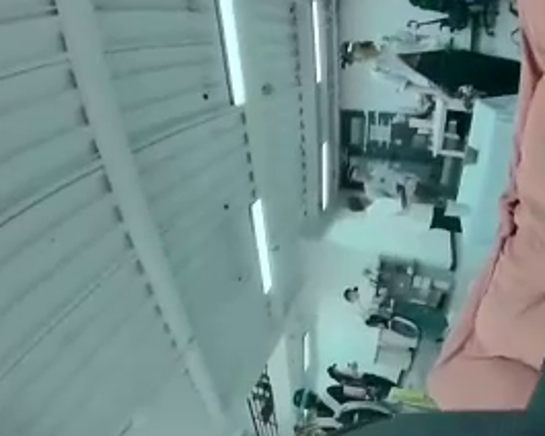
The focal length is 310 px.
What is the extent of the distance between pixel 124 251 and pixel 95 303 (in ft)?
1.505

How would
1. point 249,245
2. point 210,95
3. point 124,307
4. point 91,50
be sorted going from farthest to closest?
point 249,245, point 210,95, point 124,307, point 91,50

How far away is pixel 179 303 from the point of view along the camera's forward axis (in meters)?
2.640

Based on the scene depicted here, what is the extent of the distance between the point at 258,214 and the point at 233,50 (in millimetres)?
1613

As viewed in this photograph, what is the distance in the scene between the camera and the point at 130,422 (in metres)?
2.262

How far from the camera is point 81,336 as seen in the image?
6.244ft

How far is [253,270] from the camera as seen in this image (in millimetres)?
4422

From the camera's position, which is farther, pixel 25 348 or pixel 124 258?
pixel 124 258

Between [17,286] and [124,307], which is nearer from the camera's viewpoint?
[17,286]

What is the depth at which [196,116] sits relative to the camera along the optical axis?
3.010 meters

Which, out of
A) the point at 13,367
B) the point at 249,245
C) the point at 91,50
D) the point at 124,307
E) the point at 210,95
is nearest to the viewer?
the point at 13,367

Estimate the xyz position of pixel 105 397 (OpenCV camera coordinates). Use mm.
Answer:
(-1393, 1401, 2053)

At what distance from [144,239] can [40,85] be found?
1266mm

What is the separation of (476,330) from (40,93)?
2.272 meters

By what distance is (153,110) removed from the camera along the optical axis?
2.503 metres

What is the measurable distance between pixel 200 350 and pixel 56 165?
219.7 centimetres

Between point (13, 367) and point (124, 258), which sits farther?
point (124, 258)

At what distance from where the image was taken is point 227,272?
373.7 centimetres

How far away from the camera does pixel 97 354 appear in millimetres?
2020

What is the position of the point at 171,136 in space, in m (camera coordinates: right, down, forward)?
(-0.867, -0.733, 2.730)

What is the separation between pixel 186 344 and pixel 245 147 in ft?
7.990

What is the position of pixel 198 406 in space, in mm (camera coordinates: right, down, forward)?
(-938, 2286, 3290)

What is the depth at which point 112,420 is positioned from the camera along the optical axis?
6.827 ft
